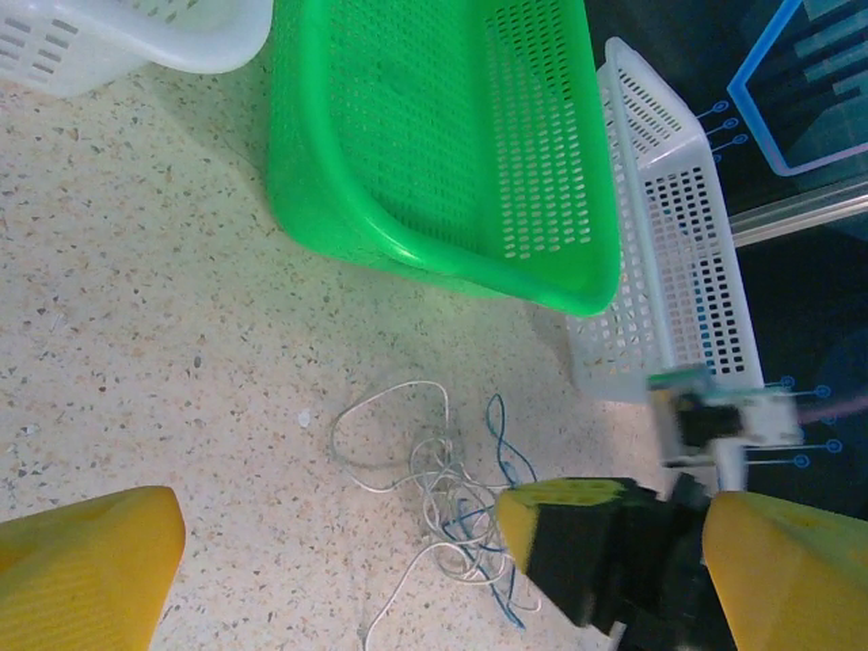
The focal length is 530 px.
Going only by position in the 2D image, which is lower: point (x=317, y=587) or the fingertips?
Point (x=317, y=587) is lower in the 2D image.

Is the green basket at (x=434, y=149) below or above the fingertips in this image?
The green basket at (x=434, y=149) appears above the fingertips in the image.

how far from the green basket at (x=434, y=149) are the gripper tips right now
About 35.5 centimeters straight-line.

